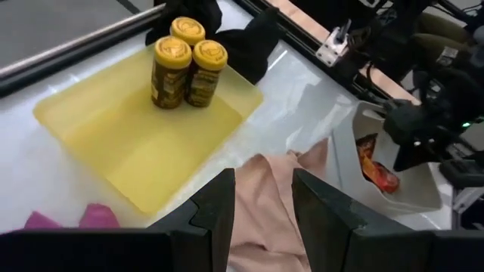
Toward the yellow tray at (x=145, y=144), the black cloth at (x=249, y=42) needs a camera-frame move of 16cm left, 19cm down and 10cm back.
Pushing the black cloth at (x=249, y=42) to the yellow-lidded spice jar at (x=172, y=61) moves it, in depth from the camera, closer
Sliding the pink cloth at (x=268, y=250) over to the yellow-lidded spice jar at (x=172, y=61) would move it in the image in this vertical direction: up.
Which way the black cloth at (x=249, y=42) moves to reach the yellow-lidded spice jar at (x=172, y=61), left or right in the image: left.
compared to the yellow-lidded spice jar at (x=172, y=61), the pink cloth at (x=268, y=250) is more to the right in this shot.
